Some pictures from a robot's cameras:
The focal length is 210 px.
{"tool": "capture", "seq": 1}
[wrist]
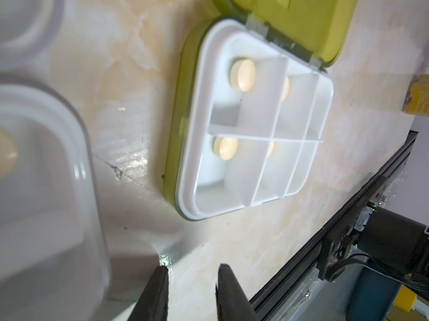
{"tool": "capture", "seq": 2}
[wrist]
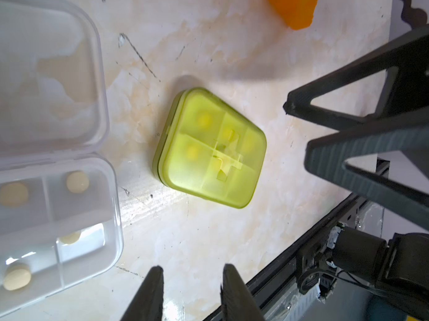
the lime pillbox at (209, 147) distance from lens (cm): 15.2
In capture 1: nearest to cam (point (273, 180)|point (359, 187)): point (273, 180)
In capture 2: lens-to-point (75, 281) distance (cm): 11.6
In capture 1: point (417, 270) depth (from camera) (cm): 26.3
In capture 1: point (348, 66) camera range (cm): 16.9
